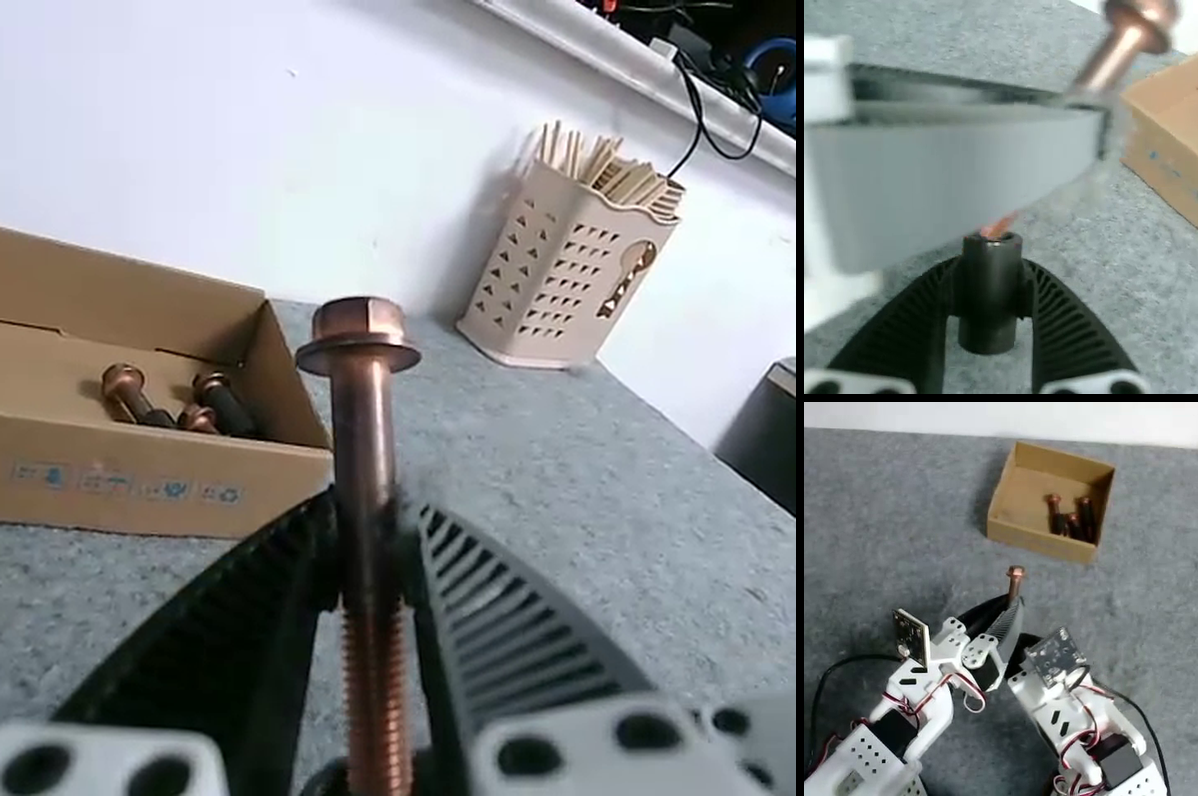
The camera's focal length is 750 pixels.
From the viewpoint of this photo, the copper bolt at (360, 431) is 4.7in away.
The beige holder at (564, 283) appears at a camera distance of 24.4in.
The distance from the beige holder at (564, 283) to the white wall at (193, 135) is 12.4in.
When the white wall at (193, 135) and the spot at pixel (395, 109) are compared by camera distance, the farther is the spot at pixel (395, 109).
